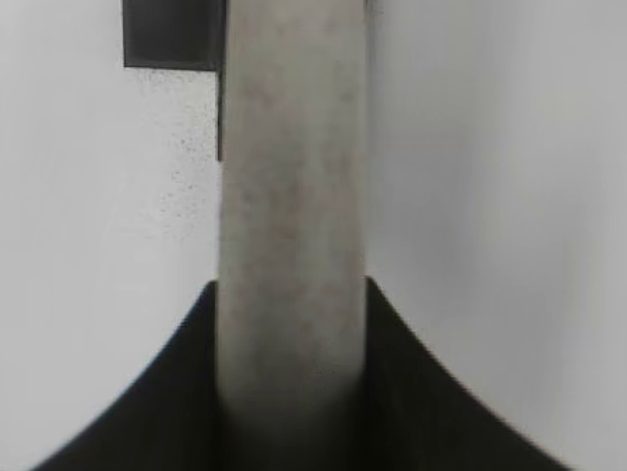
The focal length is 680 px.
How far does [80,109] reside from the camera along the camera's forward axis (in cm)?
22.7

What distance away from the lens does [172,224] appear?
247 millimetres

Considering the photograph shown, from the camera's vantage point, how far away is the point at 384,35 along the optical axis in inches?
9.08

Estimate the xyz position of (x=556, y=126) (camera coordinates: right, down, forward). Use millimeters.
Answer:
(89, -40, 252)

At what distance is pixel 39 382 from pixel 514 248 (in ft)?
0.619

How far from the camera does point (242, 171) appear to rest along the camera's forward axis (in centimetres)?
8.8

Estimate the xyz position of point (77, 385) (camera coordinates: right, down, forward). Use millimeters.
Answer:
(-90, 57, 266)

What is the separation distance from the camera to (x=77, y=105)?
22.6 centimetres

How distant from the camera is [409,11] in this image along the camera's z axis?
0.229 m

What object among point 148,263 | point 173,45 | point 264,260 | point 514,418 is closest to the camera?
point 264,260

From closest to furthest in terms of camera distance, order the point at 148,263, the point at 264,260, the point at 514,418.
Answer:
the point at 264,260 → the point at 148,263 → the point at 514,418

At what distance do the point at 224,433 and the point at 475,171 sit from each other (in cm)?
18.4

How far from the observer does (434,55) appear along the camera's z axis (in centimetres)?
23.5

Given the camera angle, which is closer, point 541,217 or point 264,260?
point 264,260

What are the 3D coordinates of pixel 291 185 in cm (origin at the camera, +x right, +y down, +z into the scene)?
(-0.3, -0.6, 8.7)

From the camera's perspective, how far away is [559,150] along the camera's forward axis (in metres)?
0.255

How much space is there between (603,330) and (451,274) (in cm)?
7.2

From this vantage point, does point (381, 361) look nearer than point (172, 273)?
Yes

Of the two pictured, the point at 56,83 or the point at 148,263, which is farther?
the point at 148,263

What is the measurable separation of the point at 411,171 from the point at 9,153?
0.461 feet

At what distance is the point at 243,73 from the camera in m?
0.087

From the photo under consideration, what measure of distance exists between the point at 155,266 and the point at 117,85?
0.067 meters
